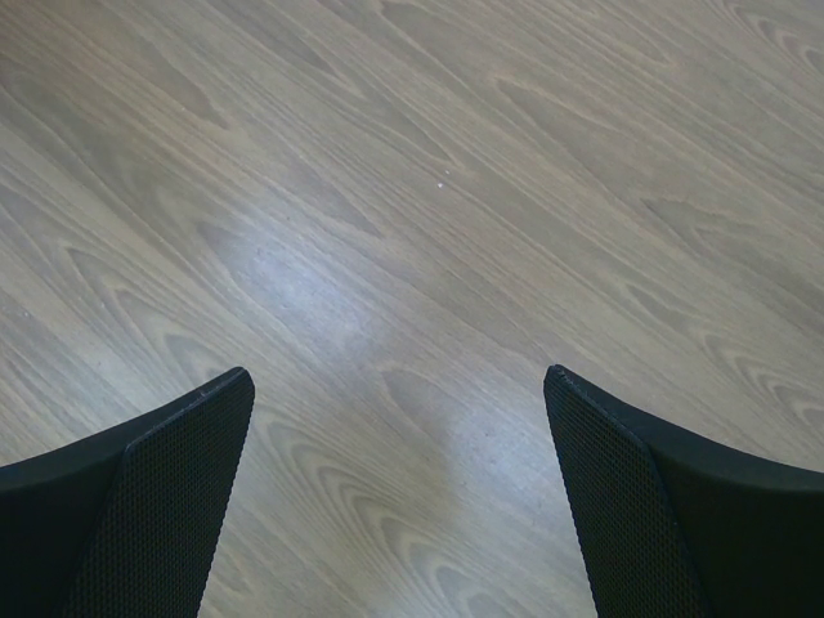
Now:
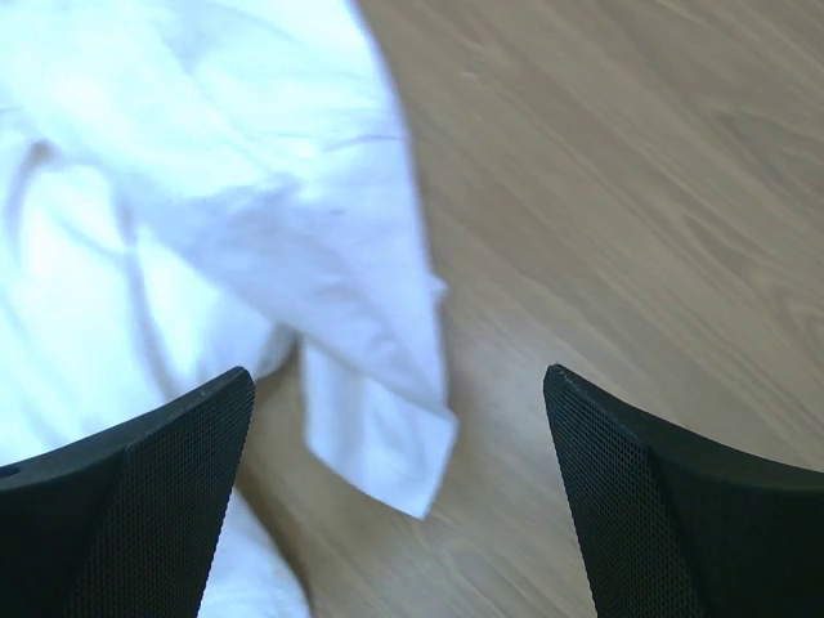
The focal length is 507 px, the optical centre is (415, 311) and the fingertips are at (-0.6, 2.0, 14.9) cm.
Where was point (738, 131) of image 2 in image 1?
[661, 214]
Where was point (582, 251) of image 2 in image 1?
[548, 322]
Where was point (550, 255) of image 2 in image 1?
[521, 327]
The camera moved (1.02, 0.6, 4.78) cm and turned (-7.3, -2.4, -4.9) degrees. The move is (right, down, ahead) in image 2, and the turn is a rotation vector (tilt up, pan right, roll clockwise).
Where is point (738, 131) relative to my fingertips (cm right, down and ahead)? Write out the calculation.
Same point in image 1: (661, 214)
Lens distortion: small
With the camera's turn undone = (661, 214) rotated by (7.3, 2.4, 4.9) degrees = (707, 166)
Disparity in y = 166 − 131 = 35 px
Pixels from centre = 166 − 311 = -145 px
Depth = (focal length × move down − pixels from centre × move ahead) / disparity = (507 × 0.6 − (-145) × 4.78) / 35 = (304.2 − (-693.1)) / 35 = 997.3 / 35 = 28.5 cm
Right of the camera ≈ 18.4 cm
Down from the camera ≈ -10.3 cm
Offset = (right, down, depth) − fingertips = (18.4, -10.3, 28.5) − (-0.6, 2.0, 14.9) = (19.0, -12.3, 13.6) cm
Between the fingers? no
